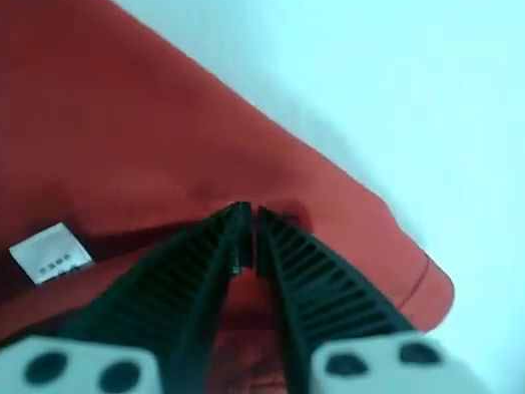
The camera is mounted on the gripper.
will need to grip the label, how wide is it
I'd estimate 0.7 in.

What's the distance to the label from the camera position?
About 5.3 in from the camera.

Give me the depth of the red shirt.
Depth: 5.1 in.

